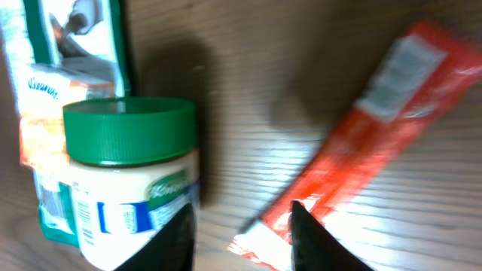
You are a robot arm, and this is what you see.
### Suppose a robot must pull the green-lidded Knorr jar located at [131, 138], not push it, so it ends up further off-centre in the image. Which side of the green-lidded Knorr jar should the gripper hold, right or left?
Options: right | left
left

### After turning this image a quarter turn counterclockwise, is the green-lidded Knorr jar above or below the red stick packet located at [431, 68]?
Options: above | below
below

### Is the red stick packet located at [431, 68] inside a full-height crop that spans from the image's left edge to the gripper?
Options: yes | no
no

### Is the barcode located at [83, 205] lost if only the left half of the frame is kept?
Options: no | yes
no

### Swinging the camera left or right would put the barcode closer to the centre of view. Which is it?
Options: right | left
left

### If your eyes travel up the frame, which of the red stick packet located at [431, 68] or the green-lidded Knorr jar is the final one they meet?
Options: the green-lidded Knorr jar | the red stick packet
the red stick packet

